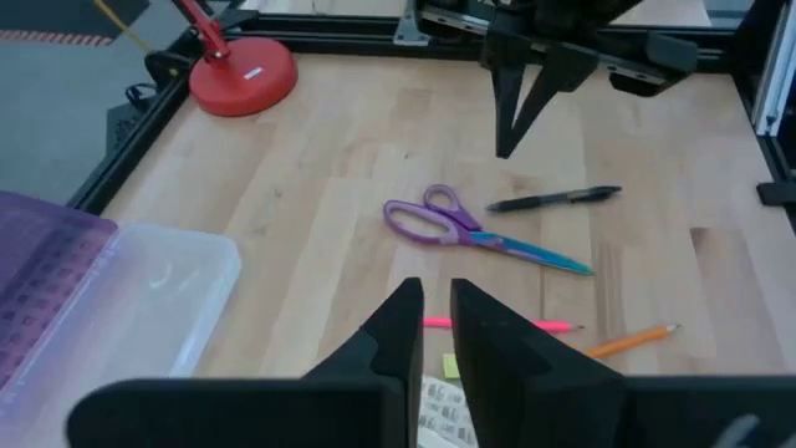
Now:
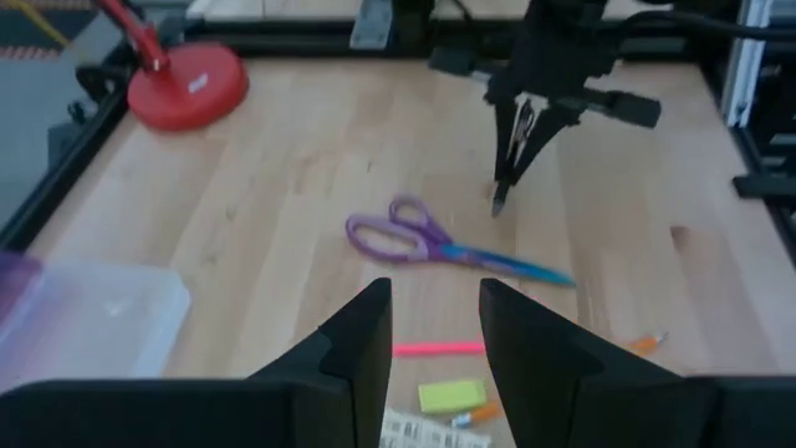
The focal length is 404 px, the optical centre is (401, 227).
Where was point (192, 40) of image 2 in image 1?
[248, 33]
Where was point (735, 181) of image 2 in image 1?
[759, 188]
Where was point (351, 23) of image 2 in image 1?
[394, 23]
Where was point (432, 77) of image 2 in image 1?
[468, 76]
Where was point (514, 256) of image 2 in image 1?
[538, 245]
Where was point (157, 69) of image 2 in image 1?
[218, 58]
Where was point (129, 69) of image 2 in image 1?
[192, 57]
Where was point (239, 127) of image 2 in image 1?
[288, 114]
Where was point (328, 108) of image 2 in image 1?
[371, 101]
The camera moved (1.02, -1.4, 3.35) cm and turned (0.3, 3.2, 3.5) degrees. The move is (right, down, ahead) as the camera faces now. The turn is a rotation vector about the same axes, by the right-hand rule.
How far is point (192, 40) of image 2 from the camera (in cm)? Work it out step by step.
In image 1: (248, 33)
Lens distortion: small
Corrected for the turn = (248, 33) rotated by (-0.3, -3.2, -3.5) degrees = (210, 42)
Parallax in x = 210 - 192 = 18 px
Pixels from centre = 210 - 401 = -191 px
Depth = (focal length * move right - pixels from centre * move ahead) / parallax = (404 * 1.02 - (-191) * 3.35) / 18 = (412.08 - (-639.85)) / 18 = 1051.93 / 18 = 58.4 cm
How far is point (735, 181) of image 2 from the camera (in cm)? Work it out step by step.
In image 1: (759, 188)
Lens distortion: small
Corrected for the turn = (759, 188) rotated by (-0.3, -3.2, -3.5) degrees = (718, 172)
Parallax in x = 718 - 735 = -17 px
Pixels from centre = 718 - 401 = 317 px
Depth = (focal length * move right - pixels from centre * move ahead) / parallax = (404 * 1.02 - 317 * 3.35) / (-17) = (412.08 - 1061.95) / (-17) = -649.87 / (-17) = 38.2 cm
